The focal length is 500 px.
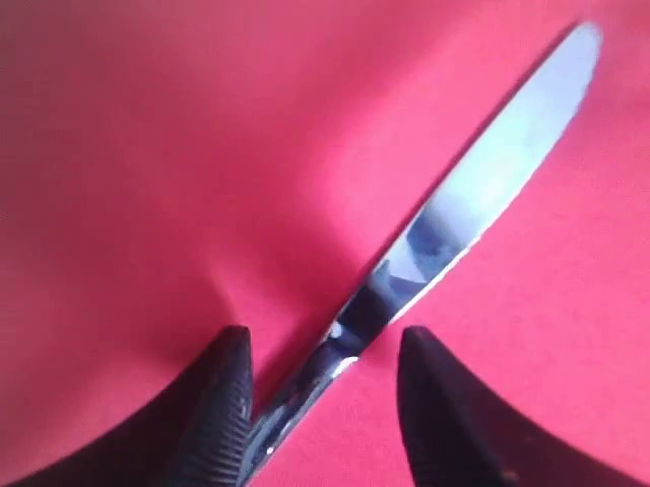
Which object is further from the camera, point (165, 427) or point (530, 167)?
point (530, 167)

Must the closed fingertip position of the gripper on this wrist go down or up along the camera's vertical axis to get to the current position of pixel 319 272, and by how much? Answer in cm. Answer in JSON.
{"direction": "up", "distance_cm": 2.1}

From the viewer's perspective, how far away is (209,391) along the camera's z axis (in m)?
0.086

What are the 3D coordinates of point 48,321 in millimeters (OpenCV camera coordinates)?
(-69, 25, 127)

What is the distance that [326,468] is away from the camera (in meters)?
0.134

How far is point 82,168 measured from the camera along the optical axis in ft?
0.406

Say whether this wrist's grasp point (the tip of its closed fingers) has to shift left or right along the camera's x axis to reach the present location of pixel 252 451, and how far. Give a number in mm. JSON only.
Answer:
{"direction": "left", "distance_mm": 20}

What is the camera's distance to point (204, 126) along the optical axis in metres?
0.125

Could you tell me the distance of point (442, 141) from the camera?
0.421 feet

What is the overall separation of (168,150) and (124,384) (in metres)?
0.061

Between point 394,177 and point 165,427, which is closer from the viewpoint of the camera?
point 165,427

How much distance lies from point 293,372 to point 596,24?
11.8cm

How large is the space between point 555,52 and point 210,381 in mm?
112

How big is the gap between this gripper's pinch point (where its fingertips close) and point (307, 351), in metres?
0.013

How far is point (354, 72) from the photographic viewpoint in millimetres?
126

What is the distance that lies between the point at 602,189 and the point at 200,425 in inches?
4.48

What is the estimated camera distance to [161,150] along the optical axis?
0.124 m

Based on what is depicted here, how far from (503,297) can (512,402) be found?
2.9 centimetres

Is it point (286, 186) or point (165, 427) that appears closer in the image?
point (165, 427)

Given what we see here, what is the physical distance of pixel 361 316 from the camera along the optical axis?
0.131 meters

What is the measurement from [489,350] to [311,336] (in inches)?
1.86

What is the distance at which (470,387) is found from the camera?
0.290 feet

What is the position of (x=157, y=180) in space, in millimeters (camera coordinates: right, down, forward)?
(-41, -11, 125)

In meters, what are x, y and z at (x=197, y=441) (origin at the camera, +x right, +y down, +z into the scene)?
(-0.018, 0.031, 0.072)

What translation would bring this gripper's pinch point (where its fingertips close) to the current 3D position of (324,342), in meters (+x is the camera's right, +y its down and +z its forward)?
(-0.001, -0.002, 0.011)
